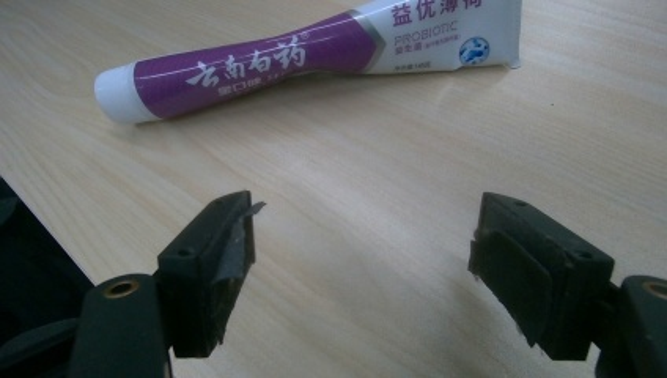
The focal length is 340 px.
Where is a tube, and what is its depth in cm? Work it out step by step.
Position in the image: (315, 49)
Opposite edges: (95, 85), (520, 23)
Span in the image = √((520 - 95)² + (85 - 23)²) = 429 px
Actual span ≈ 19.3 cm
Distance from the camera = focal length × actual span / span in the image = 340 × 19.3 / 429 = 15.3 cm
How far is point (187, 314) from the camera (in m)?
0.066
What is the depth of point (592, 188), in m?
0.127
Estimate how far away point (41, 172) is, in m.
0.179
